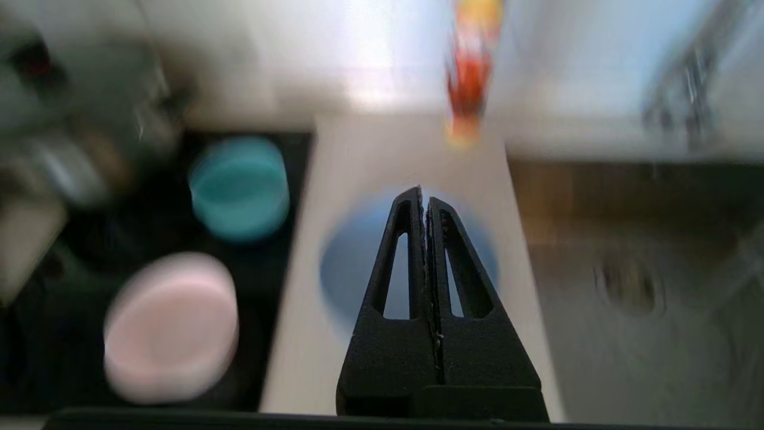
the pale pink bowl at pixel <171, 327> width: 13.1 cm.
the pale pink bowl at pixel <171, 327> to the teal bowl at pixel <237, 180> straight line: 20.7 cm.
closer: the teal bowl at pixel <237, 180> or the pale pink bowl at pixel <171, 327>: The pale pink bowl.
